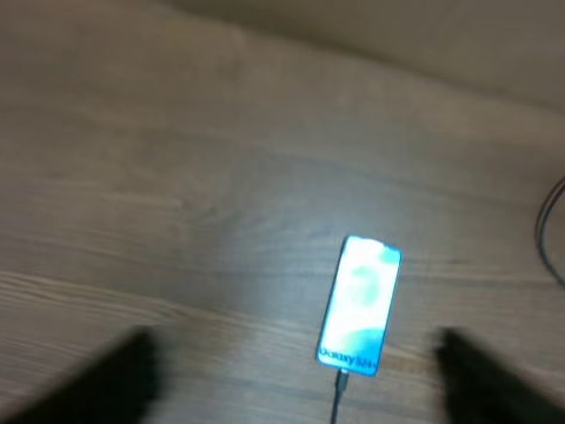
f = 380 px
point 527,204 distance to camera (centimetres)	52.7
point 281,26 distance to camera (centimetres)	52.7
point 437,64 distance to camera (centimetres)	52.2
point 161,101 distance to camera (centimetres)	49.4
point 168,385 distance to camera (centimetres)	43.4
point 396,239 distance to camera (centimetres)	49.5
